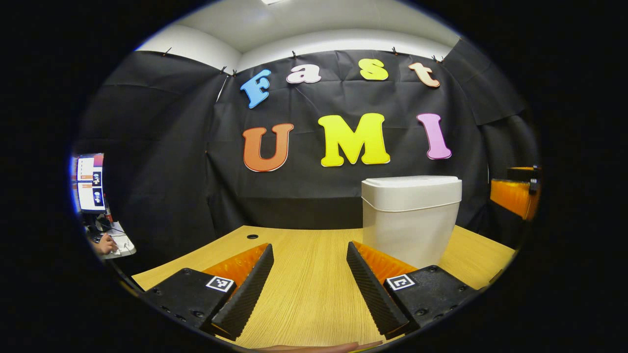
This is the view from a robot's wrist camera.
Is the gap between the camera and the bin located at (411, 217) smaller than 100 mm?
No.
How far does the desk located at (304, 245) sit from the bin located at (411, 217), in mm?
421
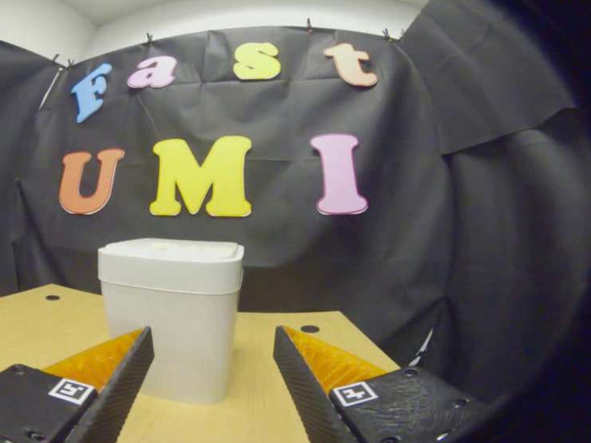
Is the gap between the camera and the spot at pixel (408, 231) smaller than 500 mm?
No.
How far does the bin located at (172, 319) sit from the spot at pixel (51, 147), in mm?
1103
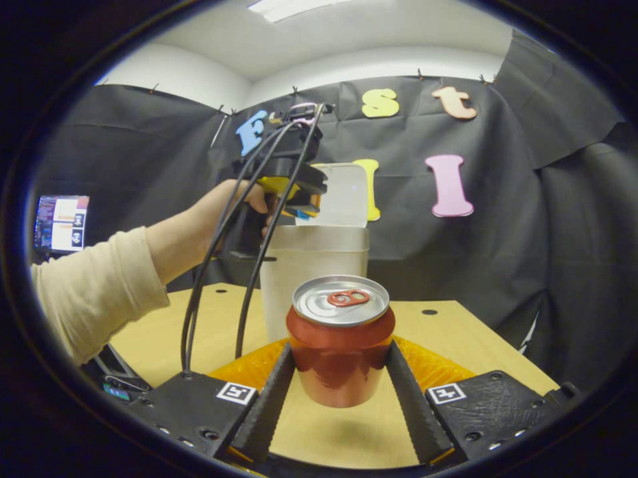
Is the gap between the camera and the wooden table located at (448, 332) smaller than 200 mm?
No.
How far does the wooden table located at (448, 332) sit from the spot at pixel (510, 202), in mm?
635
